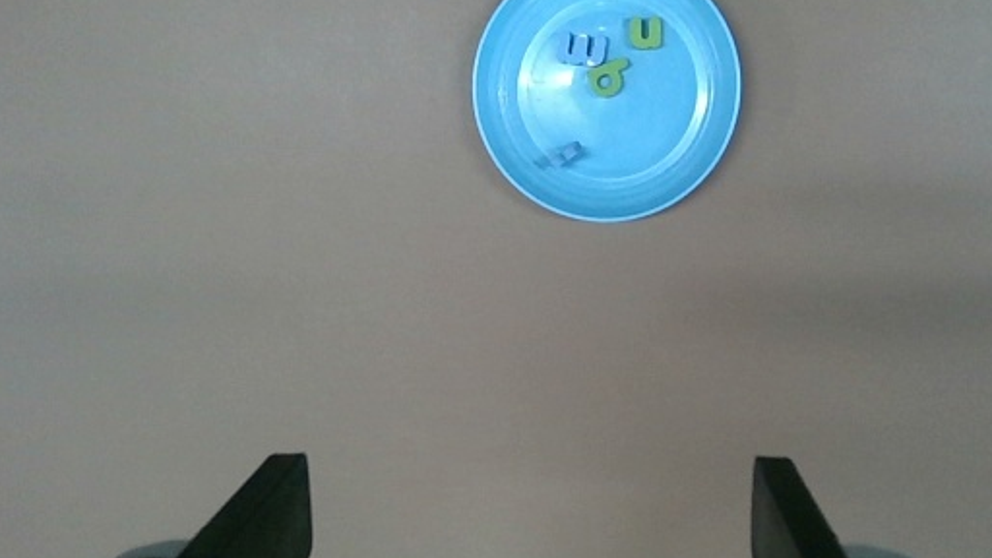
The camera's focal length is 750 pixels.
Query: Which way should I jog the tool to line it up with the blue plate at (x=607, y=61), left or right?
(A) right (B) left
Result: A
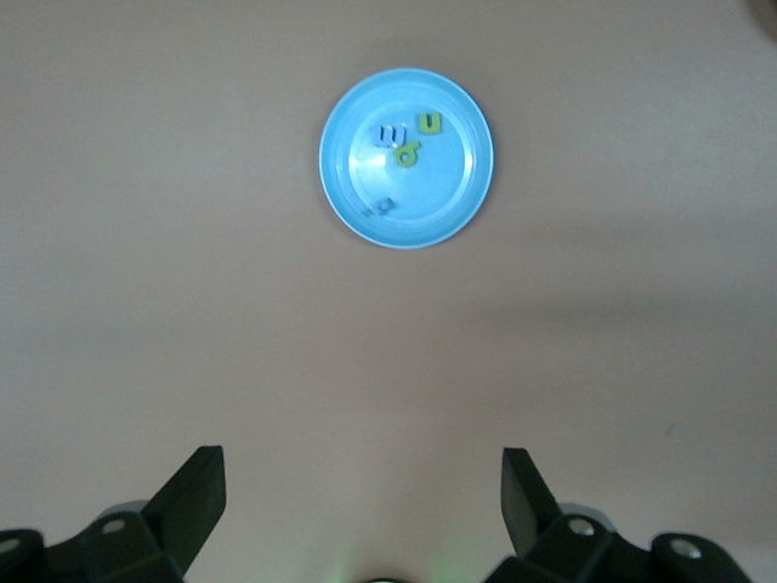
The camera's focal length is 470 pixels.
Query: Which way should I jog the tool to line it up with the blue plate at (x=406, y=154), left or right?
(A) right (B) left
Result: A
